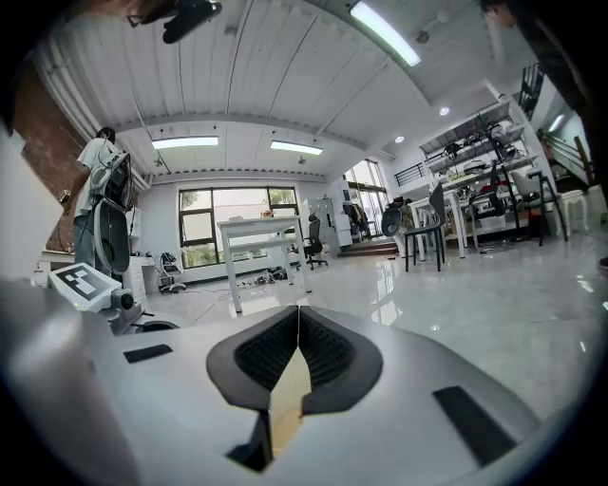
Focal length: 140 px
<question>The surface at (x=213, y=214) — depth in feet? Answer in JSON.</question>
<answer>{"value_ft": 11.9}</answer>
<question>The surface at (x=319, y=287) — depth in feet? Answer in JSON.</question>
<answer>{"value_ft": 5.0}</answer>
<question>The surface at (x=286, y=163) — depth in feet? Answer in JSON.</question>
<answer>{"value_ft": 12.6}</answer>
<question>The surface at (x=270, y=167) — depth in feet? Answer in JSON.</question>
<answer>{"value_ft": 12.8}</answer>
